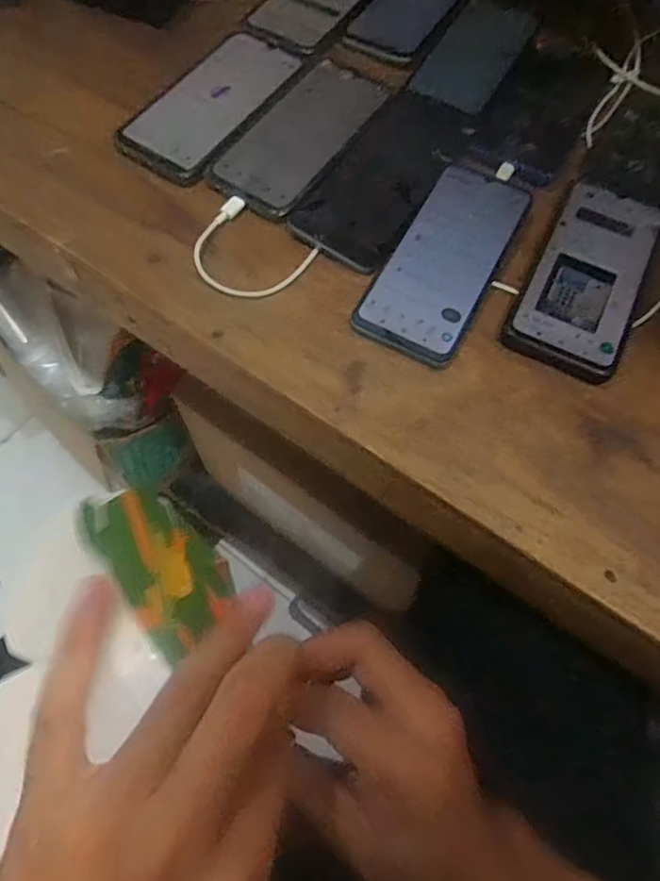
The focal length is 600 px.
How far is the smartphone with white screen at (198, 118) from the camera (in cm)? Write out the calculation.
Edges: (264, 42), (146, 166)
True size across the line of sight ≈ 14.2 cm
Size in the image = sqrt((264 - 146)^2 + (166 - 42)^2) = 171 px
Depth = focal length * true size / size in the image = 600 * 14.2 / 171 = 49.8 cm
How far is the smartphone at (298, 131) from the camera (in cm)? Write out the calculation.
Edges: (355, 74), (243, 199)
True size across the line of sight ≈ 13.6 cm
Size in the image = sqrt((355 - 243)^2 + (199 - 74)^2) = 168 px
Depth = focal length * true size / size in the image = 600 * 13.6 / 168 = 48.6 cm
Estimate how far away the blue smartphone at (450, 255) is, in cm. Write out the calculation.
Edges: (486, 176), (396, 350)
True size across the line of sight ≈ 14.2 cm
Size in the image = sqrt((486 - 396)^2 + (350 - 176)^2) = 196 px
Depth = focal length * true size / size in the image = 600 * 14.2 / 196 = 43.5 cm
